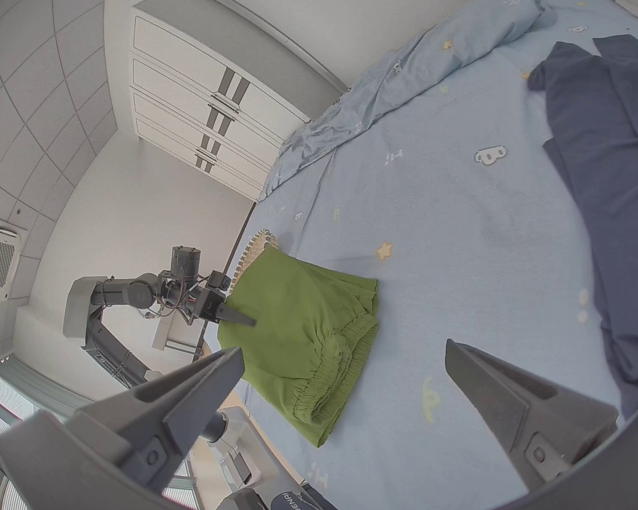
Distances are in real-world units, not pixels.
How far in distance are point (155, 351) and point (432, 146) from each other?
3.956 meters

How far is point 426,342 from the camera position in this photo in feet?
0.794

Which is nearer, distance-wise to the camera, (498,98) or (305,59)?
(498,98)

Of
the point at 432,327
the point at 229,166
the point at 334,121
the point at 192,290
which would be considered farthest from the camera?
the point at 229,166

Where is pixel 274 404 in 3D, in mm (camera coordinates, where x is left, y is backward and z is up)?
(69, -292, -223)

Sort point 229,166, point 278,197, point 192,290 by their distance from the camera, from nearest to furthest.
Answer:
point 192,290 < point 278,197 < point 229,166

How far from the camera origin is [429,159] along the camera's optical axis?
0.358 m

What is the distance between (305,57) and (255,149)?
856 millimetres

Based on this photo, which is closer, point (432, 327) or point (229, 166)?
point (432, 327)

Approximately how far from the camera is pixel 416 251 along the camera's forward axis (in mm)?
311

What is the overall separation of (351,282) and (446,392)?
209mm

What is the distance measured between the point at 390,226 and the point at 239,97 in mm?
1519

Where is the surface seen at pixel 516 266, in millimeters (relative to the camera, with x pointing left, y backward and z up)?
(-217, -185, -16)

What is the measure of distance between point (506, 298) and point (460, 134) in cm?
30.2

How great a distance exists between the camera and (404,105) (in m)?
0.510

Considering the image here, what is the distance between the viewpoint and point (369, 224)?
1.405ft

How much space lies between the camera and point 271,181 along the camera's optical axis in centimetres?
125.2

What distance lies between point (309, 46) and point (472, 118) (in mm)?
1600

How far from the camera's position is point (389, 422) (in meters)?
0.230

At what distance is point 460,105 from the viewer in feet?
1.093

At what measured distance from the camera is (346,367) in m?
0.289

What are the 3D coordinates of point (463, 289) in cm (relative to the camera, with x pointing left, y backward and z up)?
(-17.3, -23.1, -4.4)
